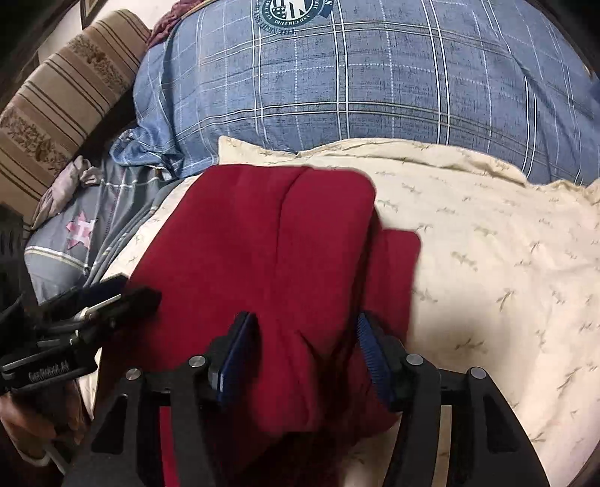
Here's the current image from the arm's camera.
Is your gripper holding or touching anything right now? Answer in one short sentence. Yes, the gripper's fingers are at the dark red folded cloth and appear to be gripping it.
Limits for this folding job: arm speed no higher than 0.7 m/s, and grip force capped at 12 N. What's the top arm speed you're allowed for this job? 0.7 m/s
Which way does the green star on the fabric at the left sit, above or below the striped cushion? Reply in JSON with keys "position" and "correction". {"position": "below", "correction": "The star is pink, not green."}
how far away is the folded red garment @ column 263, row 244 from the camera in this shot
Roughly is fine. 15 centimetres
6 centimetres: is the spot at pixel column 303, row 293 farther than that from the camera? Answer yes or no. yes
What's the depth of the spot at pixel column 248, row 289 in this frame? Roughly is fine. 14 centimetres
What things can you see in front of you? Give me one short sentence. I can see a dark red folded cloth, a cream patterned sheet, a blue plaid fabric-covered object, a striped brown cushion, other bits of fabric, black gripper parts and part of a hand.
